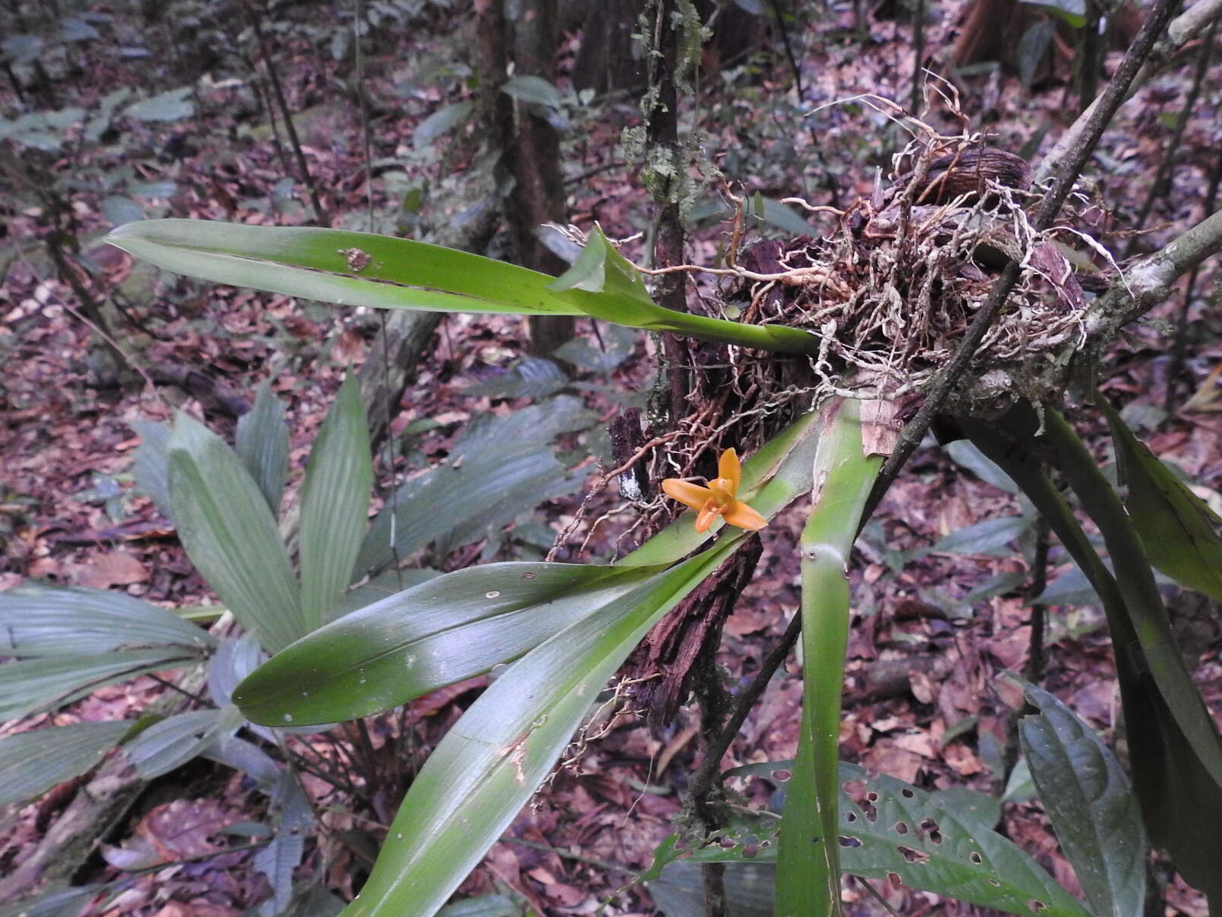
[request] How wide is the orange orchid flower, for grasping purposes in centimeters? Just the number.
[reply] 4.0
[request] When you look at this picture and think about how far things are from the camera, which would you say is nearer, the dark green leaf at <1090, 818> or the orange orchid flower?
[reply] orange orchid flower
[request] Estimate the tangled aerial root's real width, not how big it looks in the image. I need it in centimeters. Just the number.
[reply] 13.0
